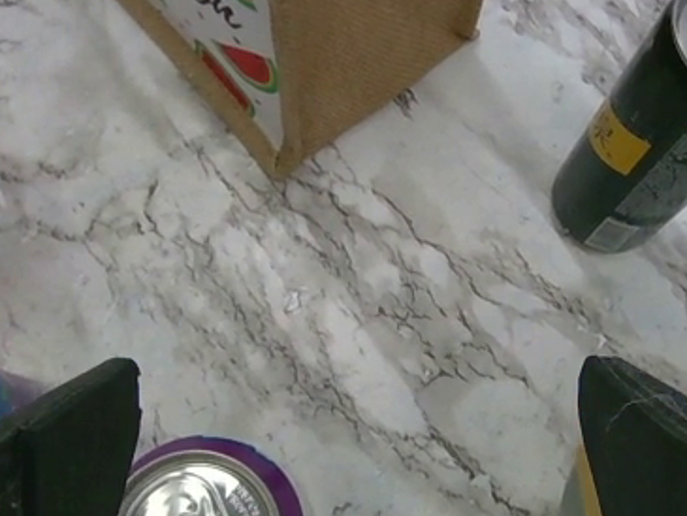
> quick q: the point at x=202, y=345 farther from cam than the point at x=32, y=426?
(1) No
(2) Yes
(2)
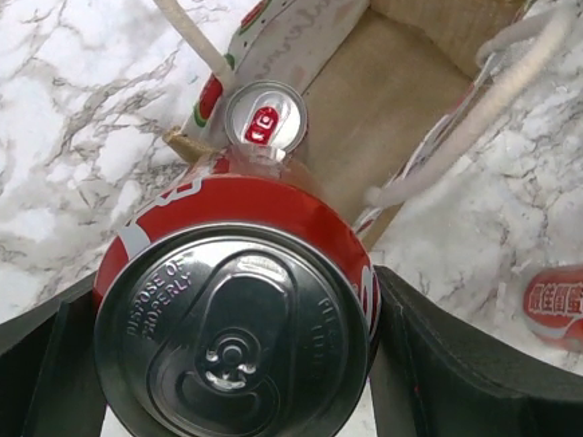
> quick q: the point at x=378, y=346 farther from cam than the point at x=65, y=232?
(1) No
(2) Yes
(1)
